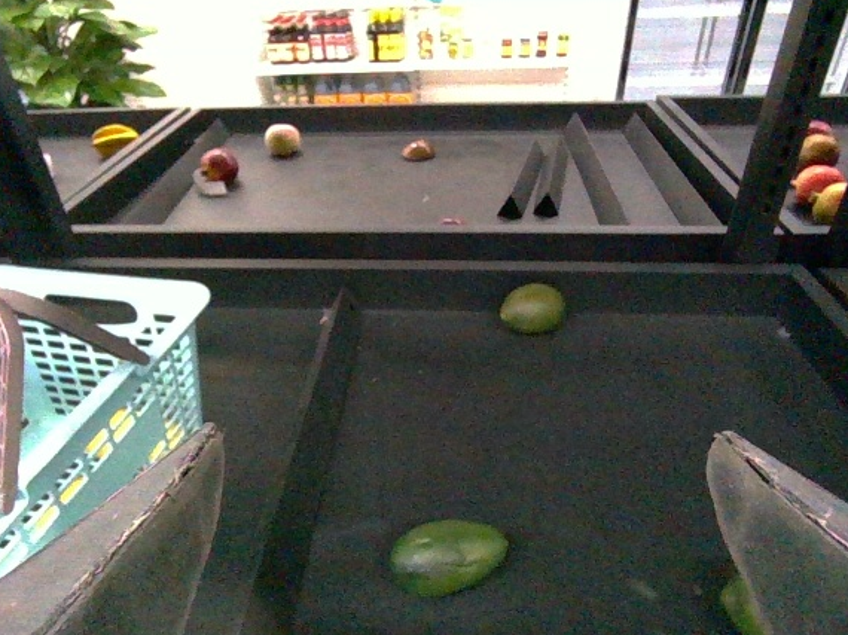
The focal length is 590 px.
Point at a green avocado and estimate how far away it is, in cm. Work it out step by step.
Pixel: (450, 558)
Edges: (395, 573), (505, 536)
Size in pixels = √((505 − 395)² + (573 − 536)²) = 116 px
Actual size ≈ 10.0 cm
Distance = focal length × actual size / size in pixels = 590 × 10.0 / 116 = 50.9 cm
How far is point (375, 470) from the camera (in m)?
0.628
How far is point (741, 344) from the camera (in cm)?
78.6
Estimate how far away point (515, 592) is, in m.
0.501
